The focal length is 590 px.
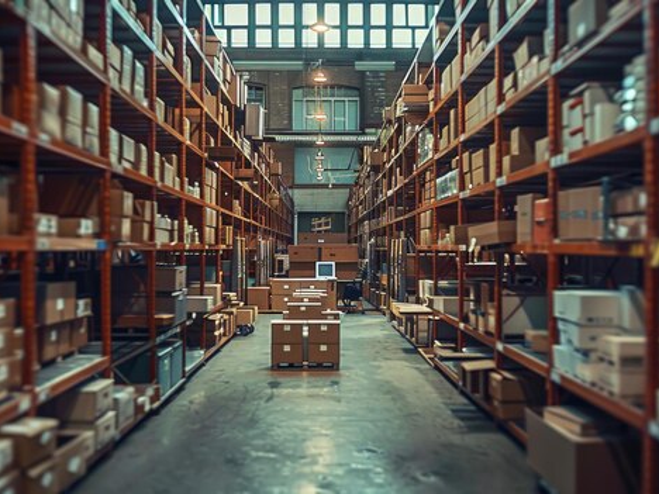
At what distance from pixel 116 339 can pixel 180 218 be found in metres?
1.57

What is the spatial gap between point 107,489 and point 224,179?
7229mm

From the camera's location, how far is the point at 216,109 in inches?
335

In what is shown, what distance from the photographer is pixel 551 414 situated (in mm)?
3641

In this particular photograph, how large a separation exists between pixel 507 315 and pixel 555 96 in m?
1.89

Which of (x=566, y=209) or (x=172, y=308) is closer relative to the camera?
(x=566, y=209)

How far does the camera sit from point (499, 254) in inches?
201

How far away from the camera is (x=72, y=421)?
3.91 meters

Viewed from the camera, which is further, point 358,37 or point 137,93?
point 358,37

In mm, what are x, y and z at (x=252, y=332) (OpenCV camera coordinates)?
(-1378, 1542, 10647)

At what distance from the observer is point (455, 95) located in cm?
693

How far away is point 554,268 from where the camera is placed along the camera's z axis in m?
4.05

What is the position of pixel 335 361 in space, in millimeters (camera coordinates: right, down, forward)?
(79, 1426, 7427)

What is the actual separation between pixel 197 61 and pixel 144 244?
3.60m

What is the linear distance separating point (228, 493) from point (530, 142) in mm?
3572

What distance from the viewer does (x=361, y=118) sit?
21947 mm

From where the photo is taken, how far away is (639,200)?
306 cm

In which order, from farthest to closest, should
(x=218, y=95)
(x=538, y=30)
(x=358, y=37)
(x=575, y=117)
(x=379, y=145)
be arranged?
1. (x=358, y=37)
2. (x=379, y=145)
3. (x=218, y=95)
4. (x=538, y=30)
5. (x=575, y=117)

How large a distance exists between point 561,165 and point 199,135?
16.3 ft

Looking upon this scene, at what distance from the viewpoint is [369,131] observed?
2142 cm

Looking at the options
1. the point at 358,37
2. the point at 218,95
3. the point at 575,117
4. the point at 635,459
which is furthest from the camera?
the point at 358,37

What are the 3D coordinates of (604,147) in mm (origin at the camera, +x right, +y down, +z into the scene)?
(1516, -550, 3280)

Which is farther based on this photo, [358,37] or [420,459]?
[358,37]
